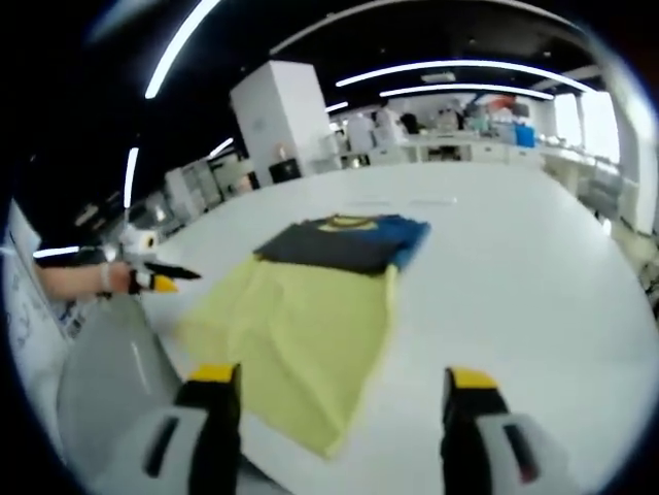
1. In three-dimensional space, how far apart are the spot at pixel (x=246, y=251) and the spot at pixel (x=431, y=251)? Round it.
0.44 m
2. Please determine whether the spot at pixel (x=268, y=197) is closer to the camera than the spot at pixel (x=420, y=201). Reply YES or NO.
NO.
3. Distance of the spot at pixel (x=431, y=251) from the lens? Round it.
That's 0.32 m.
4. in the picture how much farther away the spot at pixel (x=344, y=109) is than the spot at pixel (x=180, y=273)
Round it.
It's 5.00 m farther away.
5. closer to camera: the spot at pixel (x=245, y=341) or the spot at pixel (x=246, y=251)?
Pretty sure it's the spot at pixel (x=245, y=341).
6. how far is the spot at pixel (x=245, y=341) from the spot at pixel (x=420, y=201) in real life
Round it.
They're about 0.49 m apart.
